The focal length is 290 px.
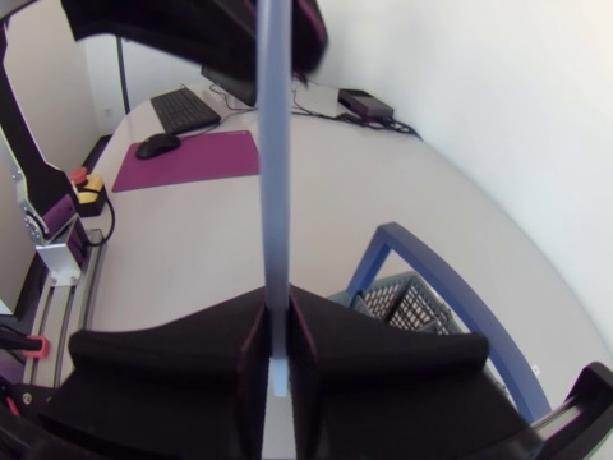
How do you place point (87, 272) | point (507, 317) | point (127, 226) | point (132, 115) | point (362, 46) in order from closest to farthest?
point (87, 272), point (507, 317), point (127, 226), point (132, 115), point (362, 46)

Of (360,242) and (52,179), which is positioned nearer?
(52,179)

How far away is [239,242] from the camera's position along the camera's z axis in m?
0.462

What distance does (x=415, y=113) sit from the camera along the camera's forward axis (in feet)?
2.944

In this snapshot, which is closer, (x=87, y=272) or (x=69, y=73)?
(x=87, y=272)

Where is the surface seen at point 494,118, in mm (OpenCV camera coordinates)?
(502, -282, 605)

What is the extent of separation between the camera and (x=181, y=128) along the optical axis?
748 millimetres

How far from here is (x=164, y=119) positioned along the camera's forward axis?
2.647 feet

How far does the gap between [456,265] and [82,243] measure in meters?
0.615

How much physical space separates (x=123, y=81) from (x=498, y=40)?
270.2 cm

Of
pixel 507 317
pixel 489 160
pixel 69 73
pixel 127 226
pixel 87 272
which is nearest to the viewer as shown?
pixel 87 272

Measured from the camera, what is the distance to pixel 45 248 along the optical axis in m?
0.270

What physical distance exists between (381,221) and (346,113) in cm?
62.6

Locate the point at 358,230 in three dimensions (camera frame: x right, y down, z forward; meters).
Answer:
(0.093, 0.002, 0.516)

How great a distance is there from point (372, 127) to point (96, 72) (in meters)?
2.487

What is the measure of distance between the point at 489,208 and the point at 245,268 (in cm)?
60.3

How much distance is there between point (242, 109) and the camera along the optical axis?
940mm

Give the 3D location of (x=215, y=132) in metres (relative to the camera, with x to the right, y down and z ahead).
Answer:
(-0.259, -0.280, 0.770)

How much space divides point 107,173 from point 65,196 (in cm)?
36.2

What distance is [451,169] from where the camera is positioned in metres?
0.761

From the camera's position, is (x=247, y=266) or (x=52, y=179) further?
(x=247, y=266)

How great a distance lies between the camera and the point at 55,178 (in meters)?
0.253

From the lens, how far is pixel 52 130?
133.9cm
